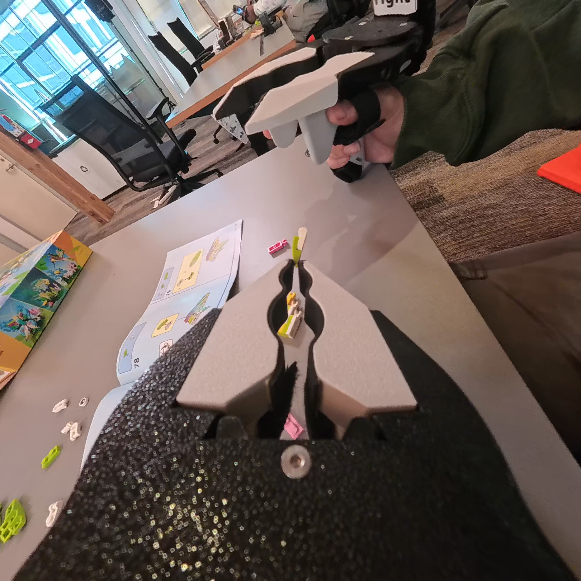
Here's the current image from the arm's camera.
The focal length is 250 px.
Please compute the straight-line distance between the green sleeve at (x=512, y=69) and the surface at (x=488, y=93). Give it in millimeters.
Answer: 18
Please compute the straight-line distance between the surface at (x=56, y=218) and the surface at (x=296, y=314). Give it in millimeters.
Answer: 5307
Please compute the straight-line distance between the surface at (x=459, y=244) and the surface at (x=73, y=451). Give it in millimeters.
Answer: 1145
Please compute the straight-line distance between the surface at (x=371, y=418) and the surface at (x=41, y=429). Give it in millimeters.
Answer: 361
